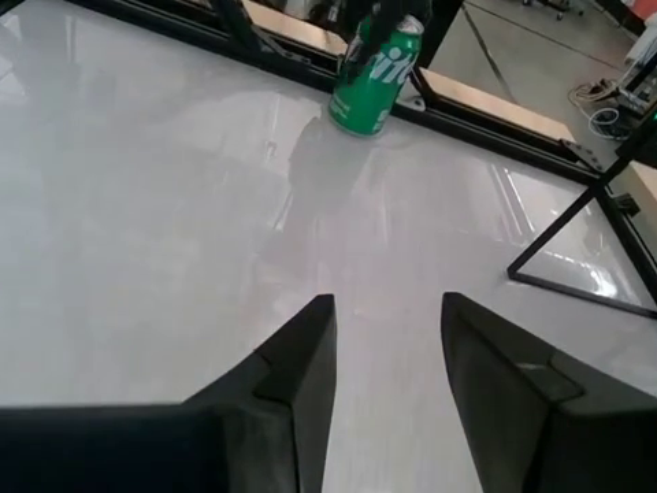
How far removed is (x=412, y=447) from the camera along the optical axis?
0.906 feet

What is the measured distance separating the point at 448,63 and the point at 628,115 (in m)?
1.610

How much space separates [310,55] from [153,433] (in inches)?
23.20

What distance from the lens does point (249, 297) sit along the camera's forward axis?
1.019ft

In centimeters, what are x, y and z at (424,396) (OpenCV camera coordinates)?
(6.7, 10.3, 30.3)

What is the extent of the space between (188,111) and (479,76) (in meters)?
3.320

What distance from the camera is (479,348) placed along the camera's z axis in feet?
0.264

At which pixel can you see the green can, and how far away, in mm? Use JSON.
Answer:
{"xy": [375, 80], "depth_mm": 451}

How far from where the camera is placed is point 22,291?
10.32 inches

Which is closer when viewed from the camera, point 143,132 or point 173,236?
point 173,236

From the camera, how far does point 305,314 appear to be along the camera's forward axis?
9.3cm

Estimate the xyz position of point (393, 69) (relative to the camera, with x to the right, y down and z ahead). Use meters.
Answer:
(0.066, -0.178, 0.442)

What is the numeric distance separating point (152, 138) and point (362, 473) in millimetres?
310

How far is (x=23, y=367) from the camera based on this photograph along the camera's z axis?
23.6cm

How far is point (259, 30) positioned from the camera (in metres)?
0.526

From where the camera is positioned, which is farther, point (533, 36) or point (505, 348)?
point (533, 36)

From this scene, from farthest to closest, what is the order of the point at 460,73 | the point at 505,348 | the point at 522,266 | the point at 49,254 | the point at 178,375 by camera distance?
1. the point at 460,73
2. the point at 522,266
3. the point at 49,254
4. the point at 178,375
5. the point at 505,348

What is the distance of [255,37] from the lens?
1.676 ft
